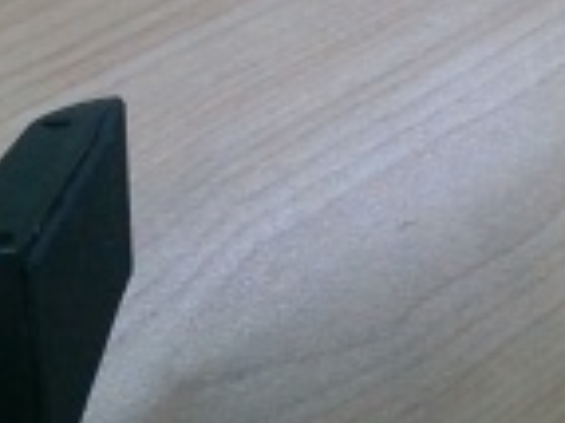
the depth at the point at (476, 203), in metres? Roughly 0.141 metres from the viewpoint.
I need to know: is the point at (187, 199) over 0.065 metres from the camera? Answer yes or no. Yes.
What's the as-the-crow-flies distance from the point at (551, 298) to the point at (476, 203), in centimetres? Estimated: 1.9 centimetres.
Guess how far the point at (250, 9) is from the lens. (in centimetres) Its depth is about 16.1 centimetres.
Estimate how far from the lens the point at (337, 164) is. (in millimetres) The point at (337, 164) sits about 144 millimetres away.
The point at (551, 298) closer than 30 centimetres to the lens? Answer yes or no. Yes.
